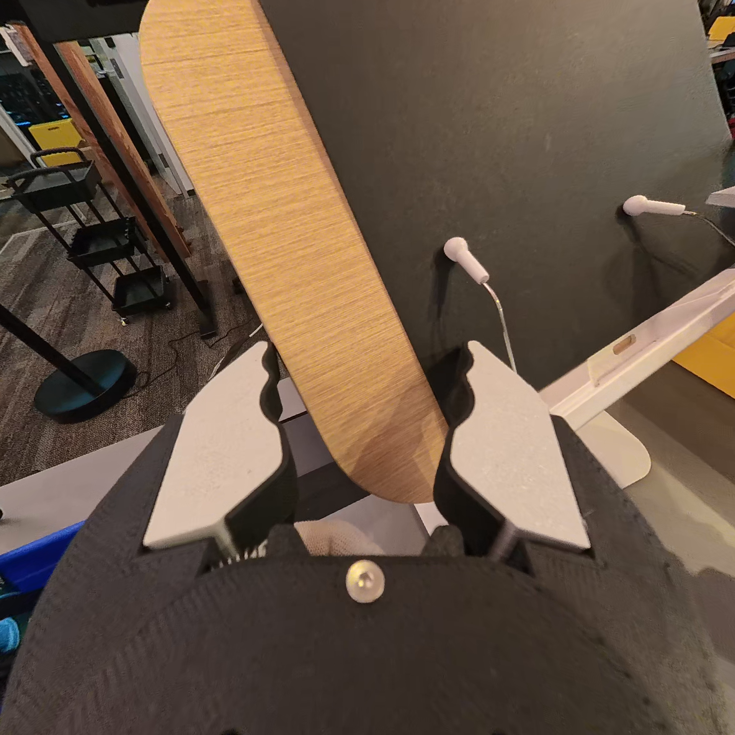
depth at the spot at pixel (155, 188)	1.954 m
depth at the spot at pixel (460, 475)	0.070 m
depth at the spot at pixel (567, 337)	0.158 m
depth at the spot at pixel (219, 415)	0.086 m
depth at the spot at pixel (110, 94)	2.890 m
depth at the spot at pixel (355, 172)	0.128 m
